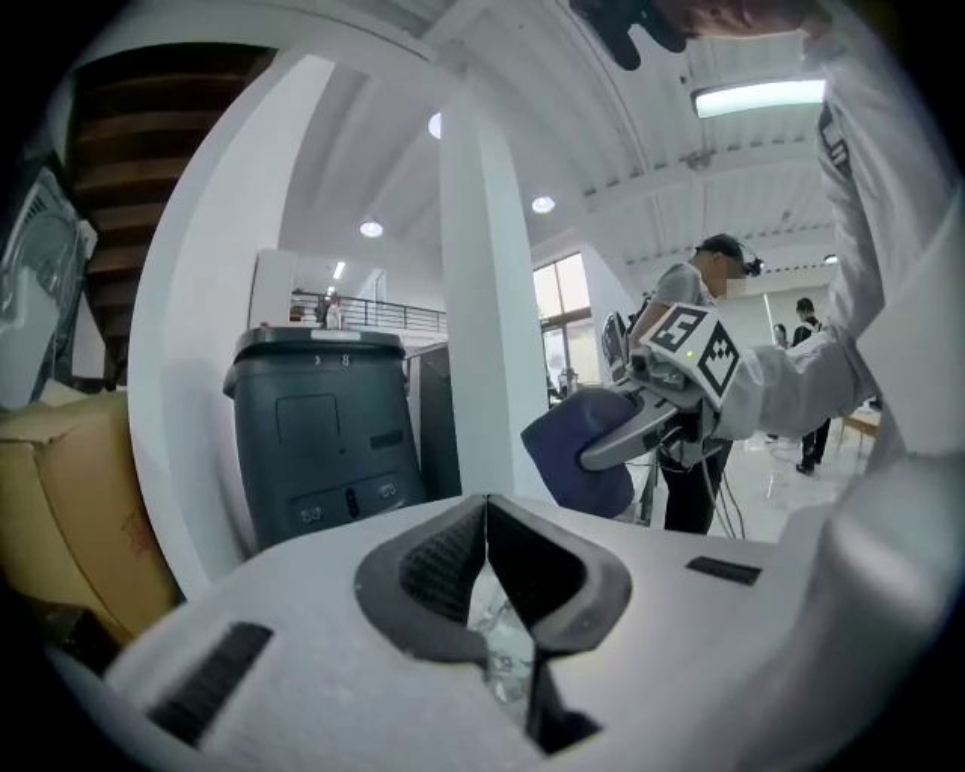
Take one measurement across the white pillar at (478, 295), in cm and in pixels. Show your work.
True span ≈ 28.7 cm
Edge pixels: (446, 298), (534, 291)
Apparent span = √((534 - 446)² + (298 - 291)²) = 88 px
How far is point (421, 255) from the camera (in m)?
4.429
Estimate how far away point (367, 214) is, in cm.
292.5
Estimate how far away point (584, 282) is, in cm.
491.7
